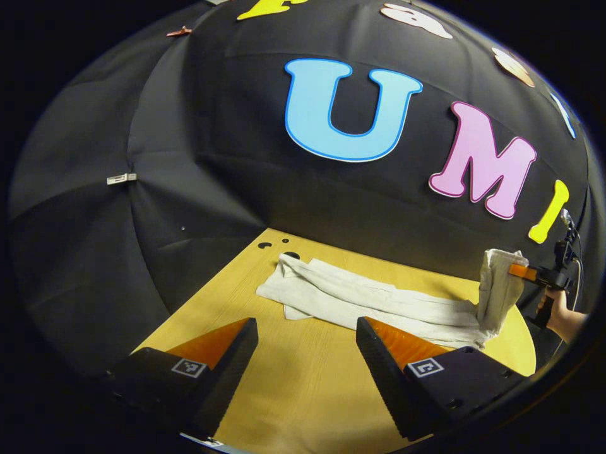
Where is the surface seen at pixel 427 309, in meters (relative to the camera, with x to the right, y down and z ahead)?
(0.333, 0.250, 0.427)

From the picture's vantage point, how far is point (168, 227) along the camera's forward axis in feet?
1.959

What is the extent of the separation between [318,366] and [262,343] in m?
0.115

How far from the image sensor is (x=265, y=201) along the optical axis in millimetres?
632

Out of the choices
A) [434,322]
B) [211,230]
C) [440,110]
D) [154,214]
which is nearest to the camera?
[440,110]

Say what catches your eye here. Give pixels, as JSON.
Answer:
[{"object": "wooden table", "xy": [294, 397]}]

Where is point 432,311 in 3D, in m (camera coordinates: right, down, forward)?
(0.347, 0.258, 0.417)

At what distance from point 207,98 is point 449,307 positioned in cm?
102.2

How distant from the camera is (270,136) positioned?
0.491 m

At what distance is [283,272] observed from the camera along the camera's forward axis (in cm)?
52.2

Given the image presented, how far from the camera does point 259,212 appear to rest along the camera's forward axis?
0.669m

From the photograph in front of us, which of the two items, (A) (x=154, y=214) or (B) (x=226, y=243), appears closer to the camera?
(A) (x=154, y=214)

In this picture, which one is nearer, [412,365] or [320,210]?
[412,365]

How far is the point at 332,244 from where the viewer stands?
0.669 m

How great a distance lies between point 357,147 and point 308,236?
14.30 inches

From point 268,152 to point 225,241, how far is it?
404 millimetres

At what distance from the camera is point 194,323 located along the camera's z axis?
0.316 m

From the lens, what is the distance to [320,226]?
24.92 inches
